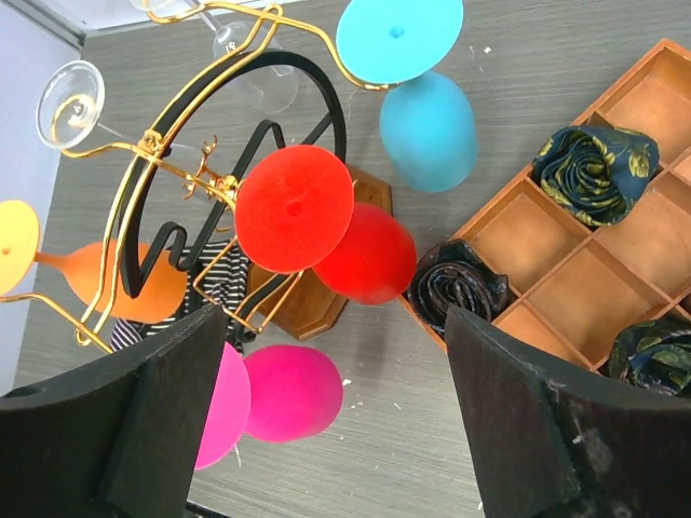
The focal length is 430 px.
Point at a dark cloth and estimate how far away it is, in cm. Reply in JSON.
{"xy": [596, 169], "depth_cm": 39.9}
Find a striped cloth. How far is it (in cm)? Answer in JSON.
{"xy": [224, 283], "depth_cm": 55.9}
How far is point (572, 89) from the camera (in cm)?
45.1
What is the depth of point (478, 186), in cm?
47.2
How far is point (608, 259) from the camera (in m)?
0.398
